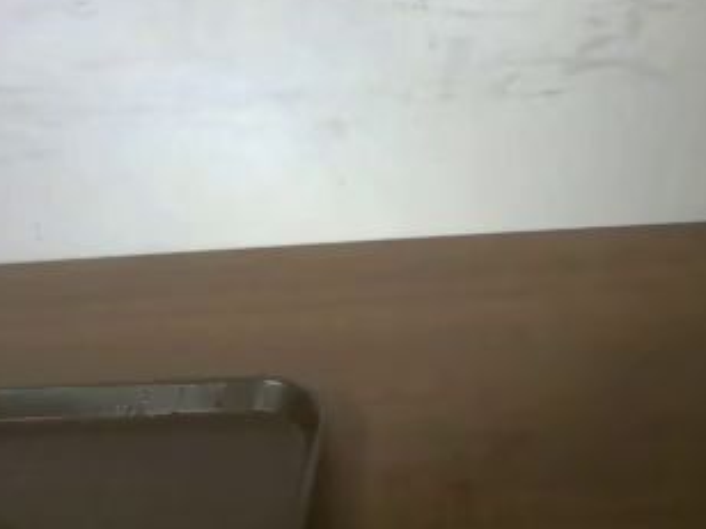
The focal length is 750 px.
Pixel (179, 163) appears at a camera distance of 618 millimetres.
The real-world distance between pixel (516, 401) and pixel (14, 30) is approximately 460 millimetres.
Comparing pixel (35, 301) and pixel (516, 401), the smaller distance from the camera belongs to pixel (516, 401).
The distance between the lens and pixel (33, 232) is 656 millimetres.
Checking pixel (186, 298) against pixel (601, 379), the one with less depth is pixel (601, 379).
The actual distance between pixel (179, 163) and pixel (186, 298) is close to 120 millimetres.
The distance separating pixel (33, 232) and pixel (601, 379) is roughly 487 millimetres.
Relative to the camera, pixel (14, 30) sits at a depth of 588 millimetres.
